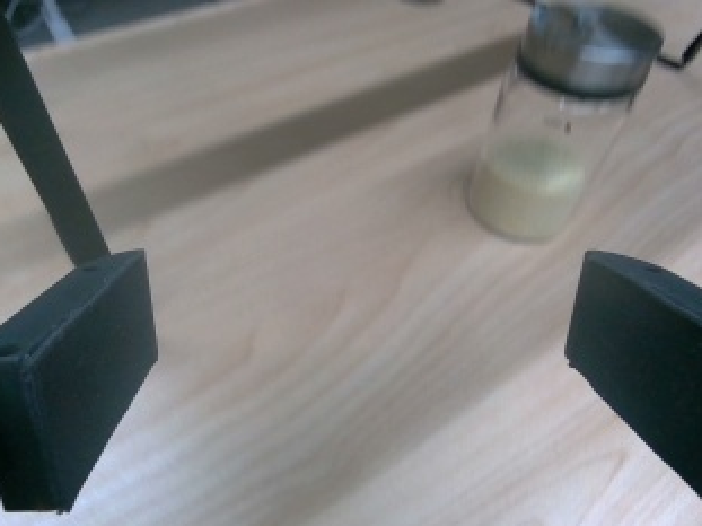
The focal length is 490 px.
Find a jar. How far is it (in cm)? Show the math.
Pixel: (556, 125)
Edge pixels: (499, 93), (613, 146)
Span in the image = √((613 − 499)² + (146 − 93)²) = 126 px
Actual span ≈ 6.3 cm
Depth = focal length × actual span / span in the image = 490 × 6.3 / 126 = 24.5 cm
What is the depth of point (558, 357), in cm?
24.6
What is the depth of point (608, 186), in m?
0.315
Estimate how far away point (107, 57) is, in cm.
40.3
